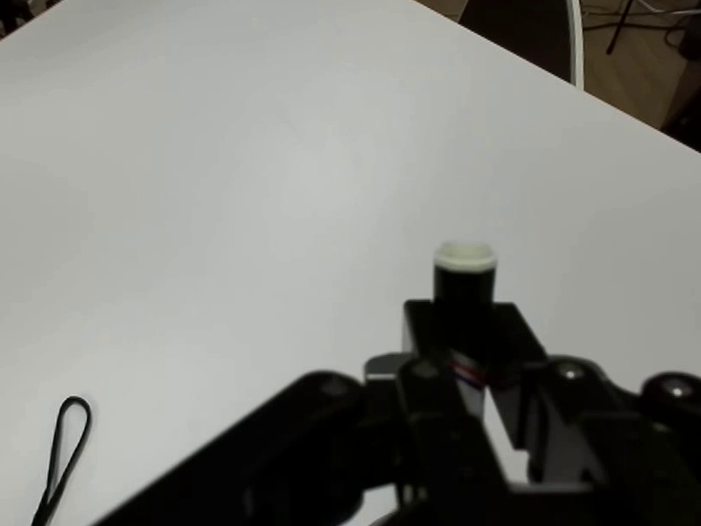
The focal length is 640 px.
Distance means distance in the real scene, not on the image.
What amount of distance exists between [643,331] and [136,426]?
400 mm

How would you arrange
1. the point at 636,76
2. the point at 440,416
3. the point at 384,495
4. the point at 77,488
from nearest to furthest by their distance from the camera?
the point at 440,416, the point at 77,488, the point at 384,495, the point at 636,76

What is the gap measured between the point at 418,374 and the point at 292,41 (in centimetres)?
54.6

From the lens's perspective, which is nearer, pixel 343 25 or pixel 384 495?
pixel 384 495

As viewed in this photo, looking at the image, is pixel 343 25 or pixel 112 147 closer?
pixel 112 147

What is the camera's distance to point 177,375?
1.368ft

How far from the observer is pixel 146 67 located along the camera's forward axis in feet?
1.82

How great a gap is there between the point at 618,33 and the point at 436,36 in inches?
74.49

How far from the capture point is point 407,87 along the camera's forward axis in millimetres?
619

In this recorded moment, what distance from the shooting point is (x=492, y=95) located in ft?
2.11

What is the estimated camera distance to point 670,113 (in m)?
2.09

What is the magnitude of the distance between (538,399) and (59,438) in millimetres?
335

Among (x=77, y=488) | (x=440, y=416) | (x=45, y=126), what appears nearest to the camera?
(x=440, y=416)

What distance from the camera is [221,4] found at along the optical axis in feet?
2.03

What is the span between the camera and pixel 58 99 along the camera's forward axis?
514mm

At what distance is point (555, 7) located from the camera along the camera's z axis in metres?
1.45

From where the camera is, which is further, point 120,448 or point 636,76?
point 636,76

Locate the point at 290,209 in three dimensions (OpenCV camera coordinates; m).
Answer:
(-0.048, -0.042, 0.509)

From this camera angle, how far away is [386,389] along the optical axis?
0.422 ft

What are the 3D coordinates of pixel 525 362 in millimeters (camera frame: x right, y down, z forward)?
(38, 22, 139)

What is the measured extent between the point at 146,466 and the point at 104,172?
0.746 ft

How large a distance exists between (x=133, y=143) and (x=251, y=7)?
210 mm

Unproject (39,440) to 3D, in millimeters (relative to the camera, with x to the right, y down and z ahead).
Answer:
(-184, 105, 377)
